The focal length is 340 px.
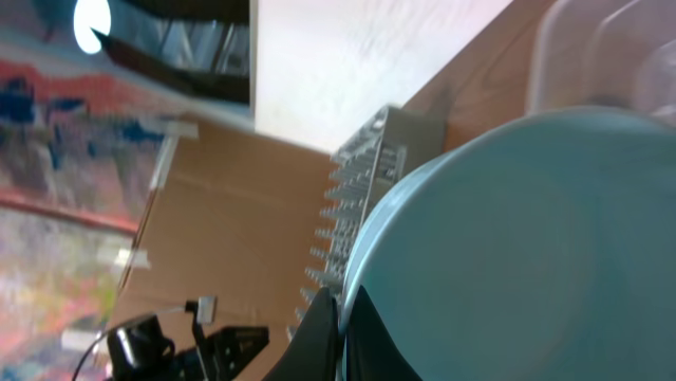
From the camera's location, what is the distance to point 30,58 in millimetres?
1061

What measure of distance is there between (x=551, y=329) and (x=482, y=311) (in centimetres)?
3.1

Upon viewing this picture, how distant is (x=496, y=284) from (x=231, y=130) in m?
1.141

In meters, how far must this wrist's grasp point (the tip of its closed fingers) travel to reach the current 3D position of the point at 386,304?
0.034

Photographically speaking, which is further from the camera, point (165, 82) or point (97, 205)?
point (165, 82)

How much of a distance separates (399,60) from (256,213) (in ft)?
2.273

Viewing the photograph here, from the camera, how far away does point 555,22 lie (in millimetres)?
216

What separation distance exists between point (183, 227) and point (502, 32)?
994 millimetres

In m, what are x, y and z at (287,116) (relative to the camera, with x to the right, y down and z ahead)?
(-0.140, -0.214, 1.020)

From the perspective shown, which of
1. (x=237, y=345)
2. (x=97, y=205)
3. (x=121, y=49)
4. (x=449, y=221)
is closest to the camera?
(x=449, y=221)

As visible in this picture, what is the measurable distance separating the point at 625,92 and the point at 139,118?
4.003ft

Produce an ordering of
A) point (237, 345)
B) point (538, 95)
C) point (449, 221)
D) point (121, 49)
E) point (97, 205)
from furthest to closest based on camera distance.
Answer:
point (121, 49), point (97, 205), point (237, 345), point (538, 95), point (449, 221)

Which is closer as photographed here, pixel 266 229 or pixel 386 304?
pixel 386 304

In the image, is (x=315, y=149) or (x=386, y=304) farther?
(x=315, y=149)

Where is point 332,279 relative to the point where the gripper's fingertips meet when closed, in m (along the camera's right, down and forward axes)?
(-0.007, 0.197, 0.783)

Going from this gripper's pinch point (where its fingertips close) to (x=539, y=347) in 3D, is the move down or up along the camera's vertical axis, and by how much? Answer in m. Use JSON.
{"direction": "down", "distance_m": 0.028}

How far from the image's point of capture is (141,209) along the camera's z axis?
3.493 feet

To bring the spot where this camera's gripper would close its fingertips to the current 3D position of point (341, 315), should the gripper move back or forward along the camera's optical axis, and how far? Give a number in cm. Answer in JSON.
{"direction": "back", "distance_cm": 1.7}

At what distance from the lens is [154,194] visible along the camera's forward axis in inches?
42.49

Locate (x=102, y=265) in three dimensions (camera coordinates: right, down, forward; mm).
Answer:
(-696, 228, 1020)

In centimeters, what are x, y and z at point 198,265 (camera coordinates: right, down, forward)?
(-42.8, 23.8, 106.8)

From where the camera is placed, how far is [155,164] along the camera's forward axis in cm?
109.6

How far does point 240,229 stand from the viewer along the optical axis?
1.109 m

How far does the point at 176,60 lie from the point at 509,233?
48.82 inches

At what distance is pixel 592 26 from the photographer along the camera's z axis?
212 millimetres

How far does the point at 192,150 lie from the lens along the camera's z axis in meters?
1.127

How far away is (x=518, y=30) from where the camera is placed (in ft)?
1.424
